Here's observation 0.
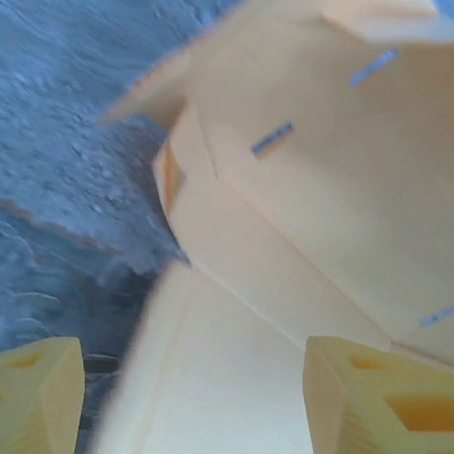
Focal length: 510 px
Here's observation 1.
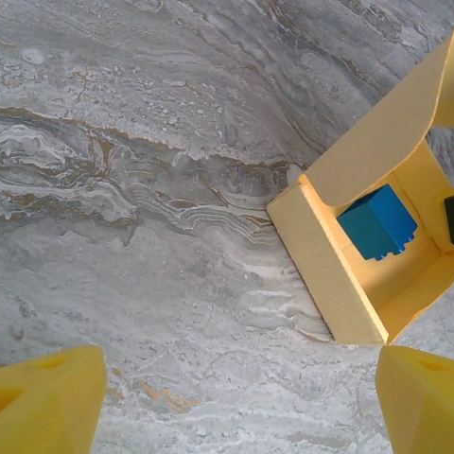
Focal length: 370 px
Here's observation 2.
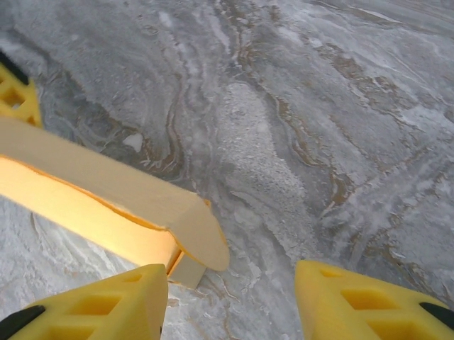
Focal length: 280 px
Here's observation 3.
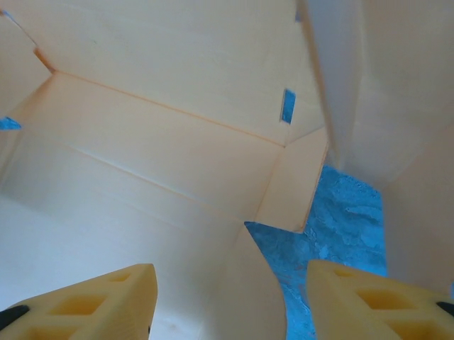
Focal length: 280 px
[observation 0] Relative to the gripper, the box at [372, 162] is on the right.
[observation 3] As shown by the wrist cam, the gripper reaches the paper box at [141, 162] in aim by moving up.
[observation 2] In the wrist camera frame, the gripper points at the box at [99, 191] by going up.
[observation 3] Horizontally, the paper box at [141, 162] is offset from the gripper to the left.
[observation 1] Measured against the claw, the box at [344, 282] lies right.
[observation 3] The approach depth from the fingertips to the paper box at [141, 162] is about 63 mm.
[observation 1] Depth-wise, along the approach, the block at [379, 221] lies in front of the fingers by 153 mm.
